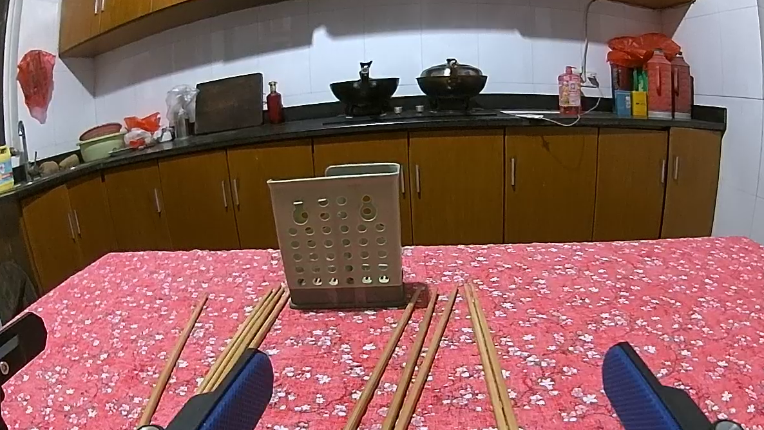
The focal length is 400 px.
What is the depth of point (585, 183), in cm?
160.0
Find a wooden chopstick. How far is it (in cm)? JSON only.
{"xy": [359, 411], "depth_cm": 26.1}
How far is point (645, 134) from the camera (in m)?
1.551
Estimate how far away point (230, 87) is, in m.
1.827
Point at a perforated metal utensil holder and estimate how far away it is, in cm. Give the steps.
Position in the image: (337, 225)
Endpoints: (278, 240), (401, 234)
Size in the image = √((401 − 278)² + (240 − 234)²) = 123 px
Real size ≈ 12.8 cm
Distance from the camera = focal length × real size ÷ size in the image = 400 × 12.8 ÷ 123 = 41.6 cm
